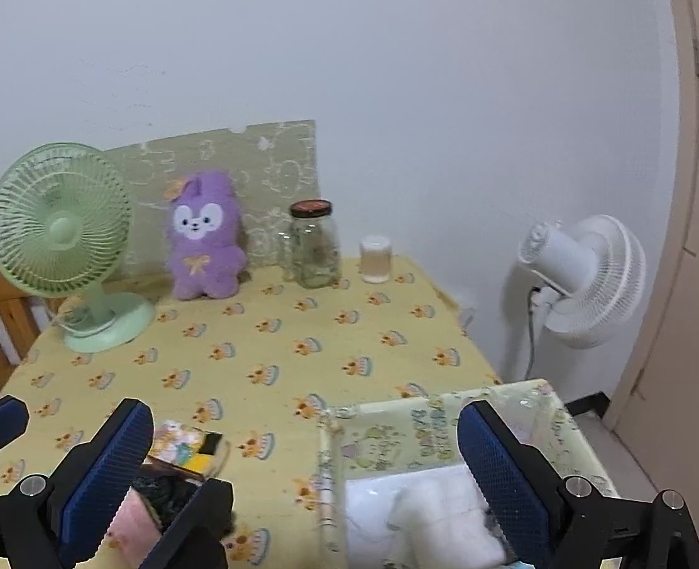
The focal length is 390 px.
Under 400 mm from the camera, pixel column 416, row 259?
No
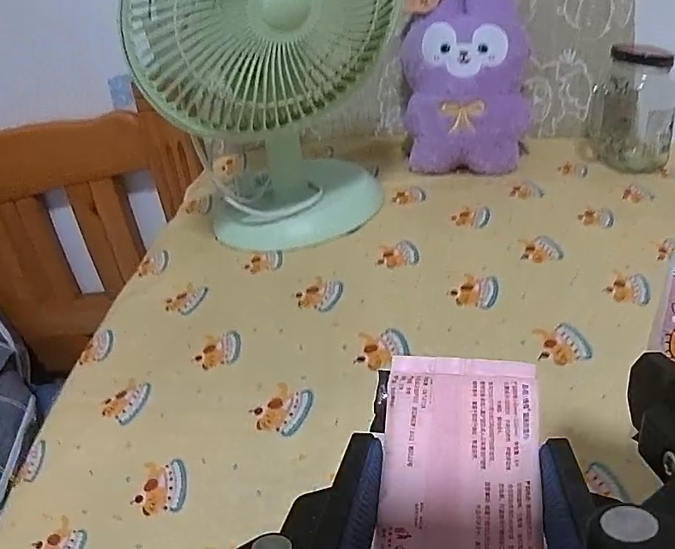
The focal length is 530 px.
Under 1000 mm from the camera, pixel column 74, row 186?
Yes
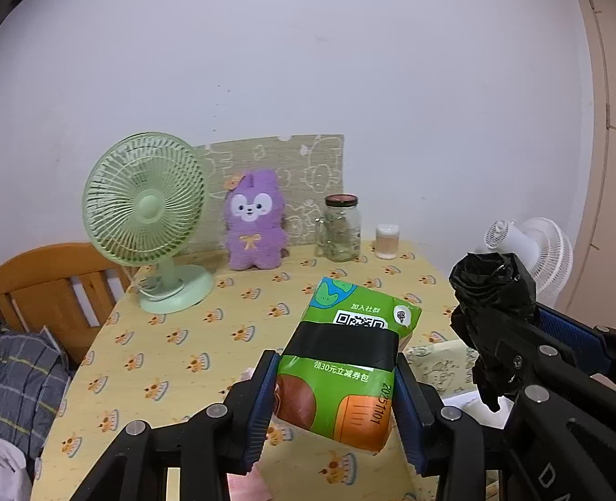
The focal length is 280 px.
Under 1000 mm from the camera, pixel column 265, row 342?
Yes
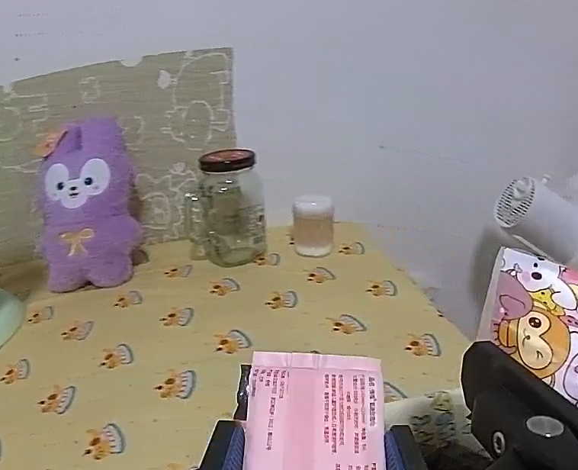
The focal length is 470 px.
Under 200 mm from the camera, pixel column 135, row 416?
No
